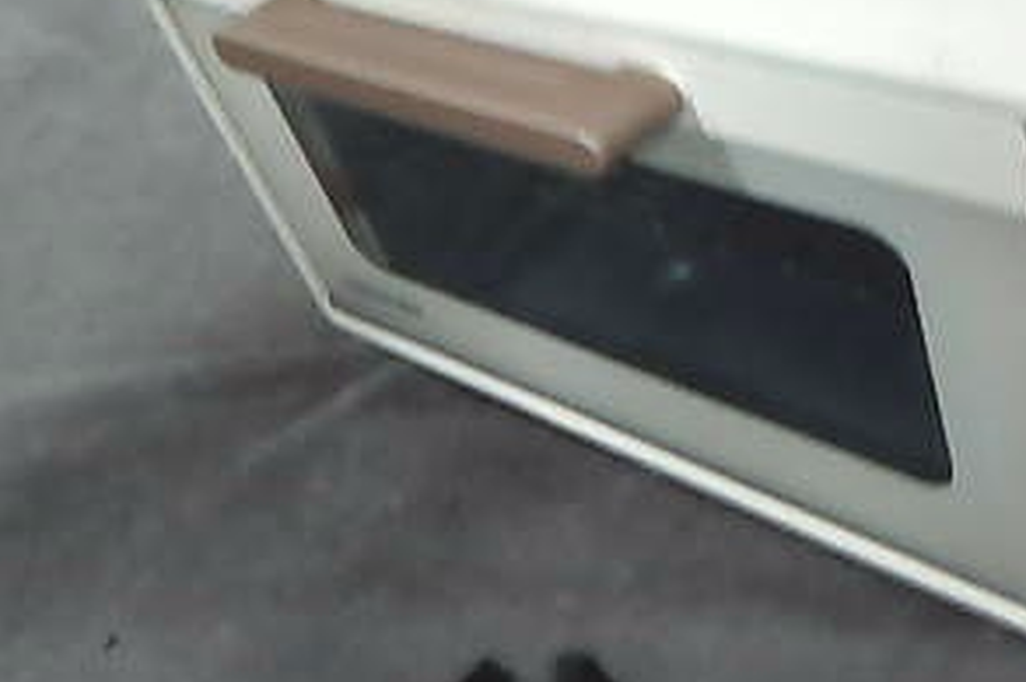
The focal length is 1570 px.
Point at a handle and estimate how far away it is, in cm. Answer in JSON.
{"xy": [505, 99], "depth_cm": 34.3}
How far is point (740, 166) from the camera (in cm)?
33.9
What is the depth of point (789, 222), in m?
0.359
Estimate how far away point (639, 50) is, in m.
0.333
